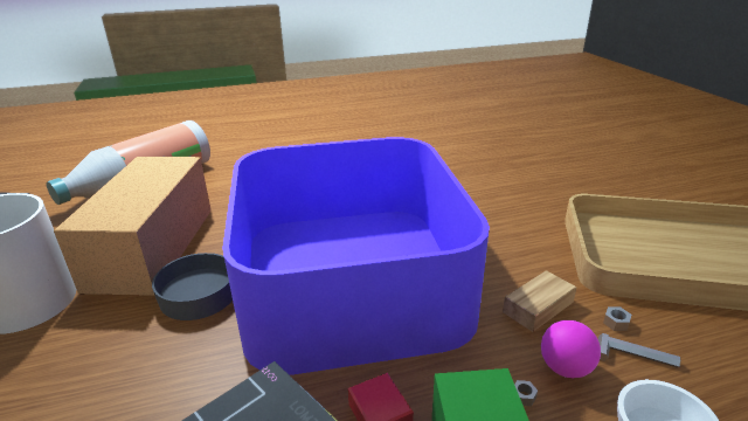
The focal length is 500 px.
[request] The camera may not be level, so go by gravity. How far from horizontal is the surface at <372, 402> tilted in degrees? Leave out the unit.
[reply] 0
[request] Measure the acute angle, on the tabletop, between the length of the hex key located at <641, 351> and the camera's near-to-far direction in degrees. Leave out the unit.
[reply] 63
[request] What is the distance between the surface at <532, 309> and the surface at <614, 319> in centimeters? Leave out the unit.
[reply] 7
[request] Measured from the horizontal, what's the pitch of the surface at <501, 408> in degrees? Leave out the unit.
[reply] 0
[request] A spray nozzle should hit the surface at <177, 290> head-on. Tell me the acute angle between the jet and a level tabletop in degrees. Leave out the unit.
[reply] 90
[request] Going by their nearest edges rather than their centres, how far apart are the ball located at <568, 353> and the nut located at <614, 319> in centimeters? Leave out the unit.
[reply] 5
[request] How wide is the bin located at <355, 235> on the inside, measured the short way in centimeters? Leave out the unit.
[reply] 20
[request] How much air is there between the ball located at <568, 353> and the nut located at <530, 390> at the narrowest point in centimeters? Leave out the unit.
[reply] 2
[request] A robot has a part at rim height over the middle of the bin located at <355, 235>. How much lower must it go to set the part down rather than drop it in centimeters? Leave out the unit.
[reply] 9
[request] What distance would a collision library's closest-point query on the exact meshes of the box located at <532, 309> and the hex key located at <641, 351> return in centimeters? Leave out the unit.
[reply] 4
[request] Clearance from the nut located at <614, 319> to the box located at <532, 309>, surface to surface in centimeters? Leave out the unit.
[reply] 3
